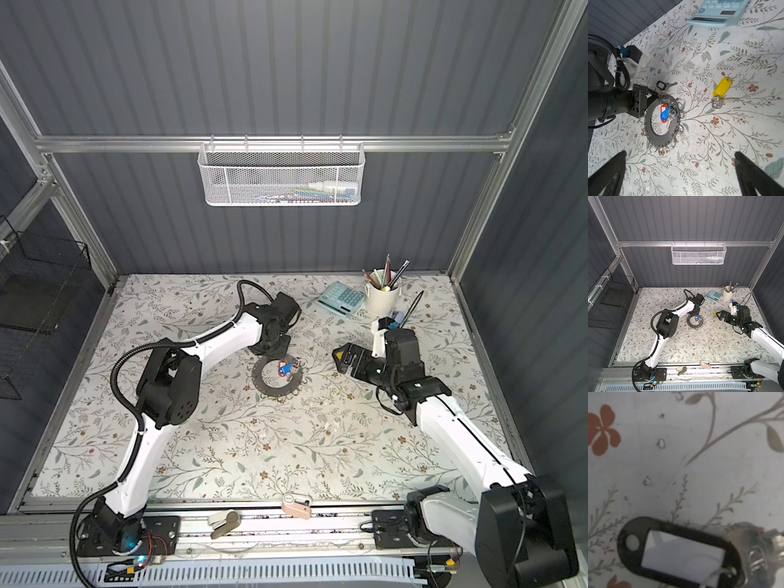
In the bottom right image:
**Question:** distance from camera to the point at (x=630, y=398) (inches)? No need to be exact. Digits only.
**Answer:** 4

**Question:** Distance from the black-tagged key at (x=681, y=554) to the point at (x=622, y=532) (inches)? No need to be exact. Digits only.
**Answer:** 1

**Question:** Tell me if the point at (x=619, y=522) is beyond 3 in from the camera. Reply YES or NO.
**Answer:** YES.

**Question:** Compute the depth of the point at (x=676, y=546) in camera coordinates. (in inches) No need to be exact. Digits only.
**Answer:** 4

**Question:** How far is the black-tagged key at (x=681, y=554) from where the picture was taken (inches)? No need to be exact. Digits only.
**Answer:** 4

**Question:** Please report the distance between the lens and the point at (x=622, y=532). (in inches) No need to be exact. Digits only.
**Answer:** 4

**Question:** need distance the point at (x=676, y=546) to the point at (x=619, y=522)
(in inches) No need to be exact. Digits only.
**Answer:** 1

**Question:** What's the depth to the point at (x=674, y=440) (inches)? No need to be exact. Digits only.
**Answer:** 4

